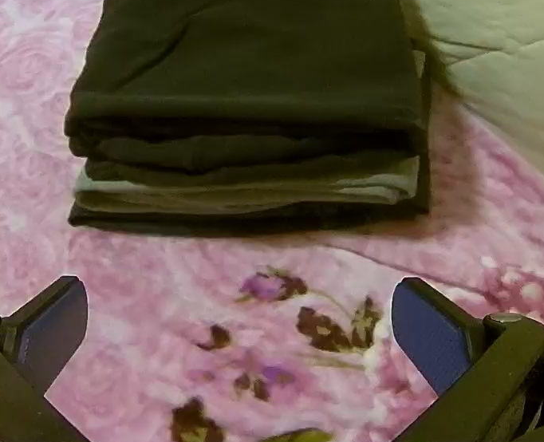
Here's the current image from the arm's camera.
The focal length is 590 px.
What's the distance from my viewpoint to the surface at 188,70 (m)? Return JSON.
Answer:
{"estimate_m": 0.513}
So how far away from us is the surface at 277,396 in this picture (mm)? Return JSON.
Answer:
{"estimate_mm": 467}
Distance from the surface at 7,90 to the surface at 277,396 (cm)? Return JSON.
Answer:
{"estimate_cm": 47.9}
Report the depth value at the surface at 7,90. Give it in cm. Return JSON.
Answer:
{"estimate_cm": 66.7}
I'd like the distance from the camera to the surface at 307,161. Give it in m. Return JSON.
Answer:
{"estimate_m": 0.503}
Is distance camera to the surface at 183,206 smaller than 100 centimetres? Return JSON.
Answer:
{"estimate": true}
